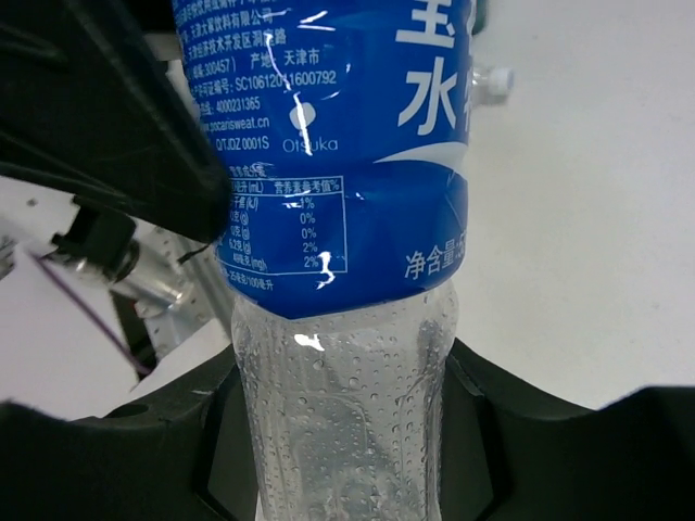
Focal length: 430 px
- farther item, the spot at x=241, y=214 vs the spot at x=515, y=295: The spot at x=515, y=295.
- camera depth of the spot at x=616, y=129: 45.5 centimetres.
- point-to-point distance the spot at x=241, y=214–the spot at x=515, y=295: 38.4 centimetres.
